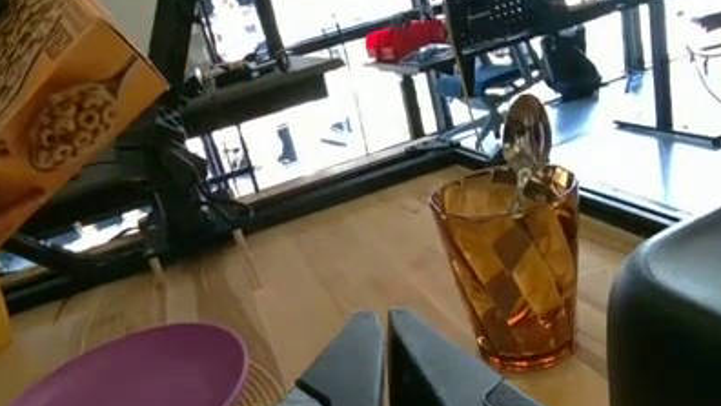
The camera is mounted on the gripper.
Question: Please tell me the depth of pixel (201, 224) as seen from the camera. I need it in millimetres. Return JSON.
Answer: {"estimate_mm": 738}

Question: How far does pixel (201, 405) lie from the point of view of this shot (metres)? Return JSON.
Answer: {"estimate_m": 0.41}

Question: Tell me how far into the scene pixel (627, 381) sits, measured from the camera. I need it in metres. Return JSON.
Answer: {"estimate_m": 0.15}

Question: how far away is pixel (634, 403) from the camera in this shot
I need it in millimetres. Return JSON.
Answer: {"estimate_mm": 145}

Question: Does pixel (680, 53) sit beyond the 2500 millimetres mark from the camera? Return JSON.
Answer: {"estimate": true}

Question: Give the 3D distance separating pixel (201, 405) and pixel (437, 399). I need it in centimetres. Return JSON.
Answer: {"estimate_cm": 38}

